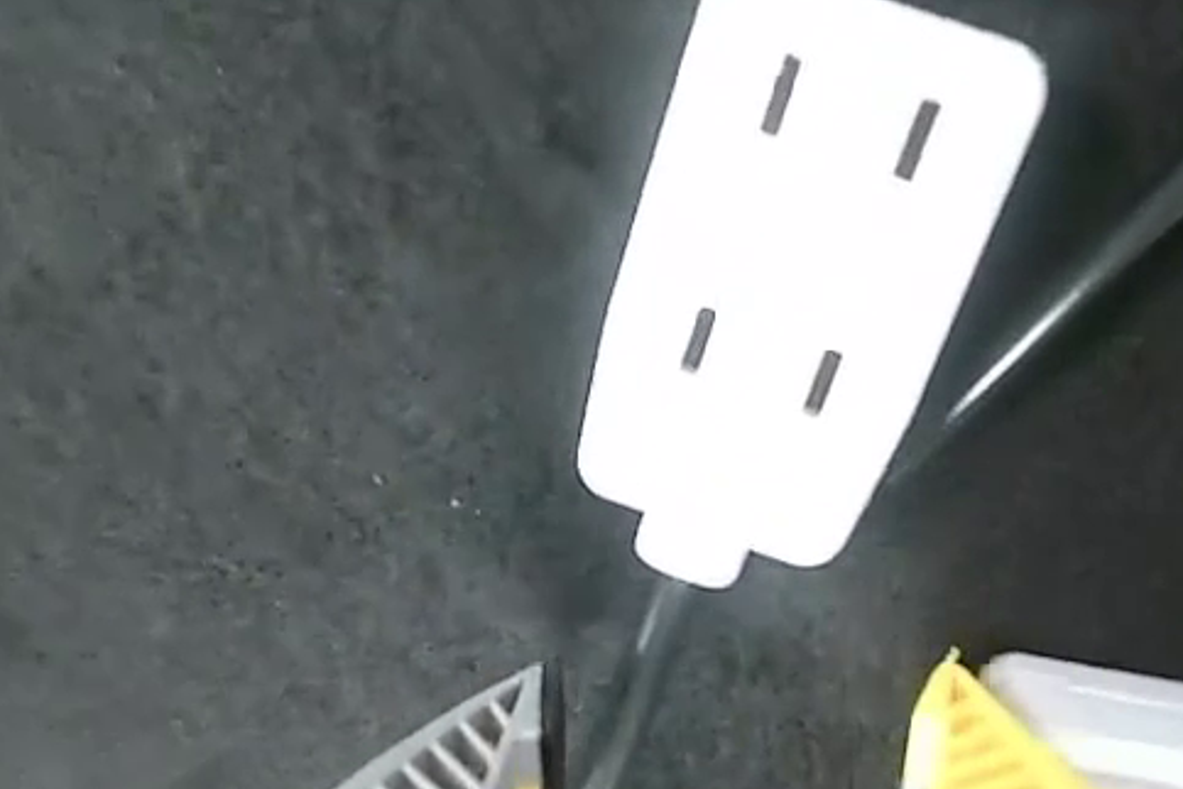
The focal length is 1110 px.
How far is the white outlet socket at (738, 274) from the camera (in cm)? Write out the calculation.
Actual span: about 3.0 cm
Opposite edges: (627, 239), (944, 341)
Apparent span = sqrt((944 - 627)^2 + (341 - 239)^2) = 333 px
Distance from the camera = focal length * actual span / apparent span = 1110 * 3.0 / 333 = 10.0 cm
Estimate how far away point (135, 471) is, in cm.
13.7
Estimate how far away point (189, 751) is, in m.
0.148
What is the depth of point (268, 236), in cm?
12.6
